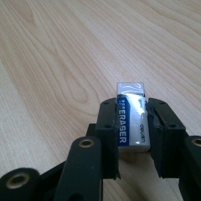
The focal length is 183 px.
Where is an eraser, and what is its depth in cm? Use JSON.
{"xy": [132, 120], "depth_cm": 8.6}
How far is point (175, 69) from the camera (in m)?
0.141
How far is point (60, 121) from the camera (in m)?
0.116
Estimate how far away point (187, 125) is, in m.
0.116
